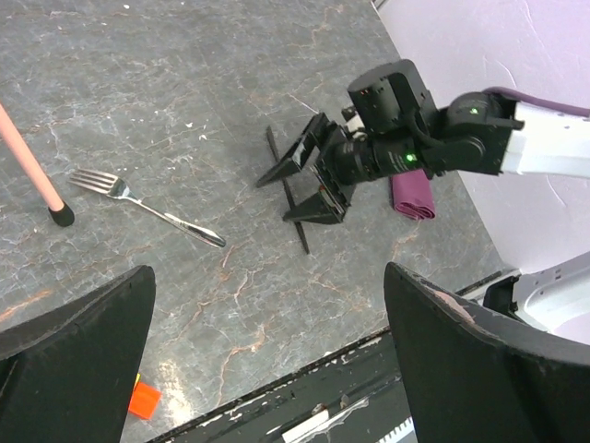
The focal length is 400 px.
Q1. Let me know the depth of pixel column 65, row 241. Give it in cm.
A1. 39.6 centimeters

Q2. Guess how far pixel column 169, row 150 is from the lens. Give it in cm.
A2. 50.6 centimeters

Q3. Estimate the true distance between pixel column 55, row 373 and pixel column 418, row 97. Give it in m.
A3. 0.399 meters

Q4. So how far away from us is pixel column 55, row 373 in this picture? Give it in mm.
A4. 78 millimeters

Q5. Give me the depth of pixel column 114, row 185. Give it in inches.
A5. 17.2 inches

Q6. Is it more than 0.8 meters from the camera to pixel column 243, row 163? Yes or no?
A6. no

